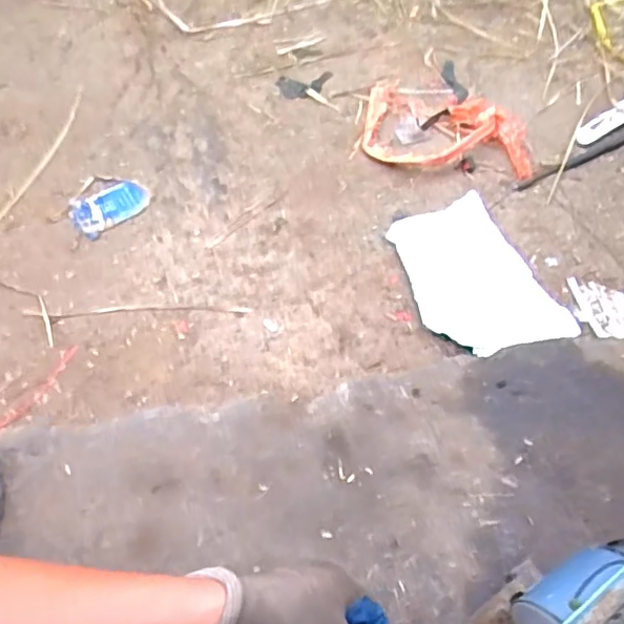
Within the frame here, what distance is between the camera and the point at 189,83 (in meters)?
1.108

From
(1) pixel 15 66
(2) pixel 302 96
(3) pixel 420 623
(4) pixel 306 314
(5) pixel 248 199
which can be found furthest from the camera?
(1) pixel 15 66

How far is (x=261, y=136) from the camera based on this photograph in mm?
1010

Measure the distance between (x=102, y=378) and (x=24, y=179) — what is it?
40.4 centimetres

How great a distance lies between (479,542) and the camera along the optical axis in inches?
22.06

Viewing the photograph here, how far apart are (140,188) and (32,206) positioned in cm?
17.2

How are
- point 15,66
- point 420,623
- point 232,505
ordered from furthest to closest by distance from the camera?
point 15,66
point 232,505
point 420,623

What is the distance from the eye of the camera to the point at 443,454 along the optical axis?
597mm

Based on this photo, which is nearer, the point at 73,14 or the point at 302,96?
the point at 302,96

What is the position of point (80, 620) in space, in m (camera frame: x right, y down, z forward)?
(-0.119, 0.159, 0.319)

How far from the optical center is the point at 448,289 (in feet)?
2.661

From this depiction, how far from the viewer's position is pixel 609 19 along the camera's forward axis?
114.0cm

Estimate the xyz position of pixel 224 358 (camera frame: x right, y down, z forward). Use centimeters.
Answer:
(-11.2, 6.0, 79.1)

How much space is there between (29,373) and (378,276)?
47.7cm

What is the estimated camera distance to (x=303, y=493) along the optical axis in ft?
1.914

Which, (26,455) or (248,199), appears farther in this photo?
(248,199)

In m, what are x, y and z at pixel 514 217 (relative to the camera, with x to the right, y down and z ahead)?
(0.288, -0.134, 0.883)

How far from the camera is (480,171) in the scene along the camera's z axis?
0.927m

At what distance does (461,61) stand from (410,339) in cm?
57.8

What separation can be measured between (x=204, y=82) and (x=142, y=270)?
0.425 m

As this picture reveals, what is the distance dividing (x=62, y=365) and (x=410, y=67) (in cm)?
75.8

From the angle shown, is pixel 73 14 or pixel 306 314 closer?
pixel 306 314

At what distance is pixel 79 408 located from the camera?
77.5cm
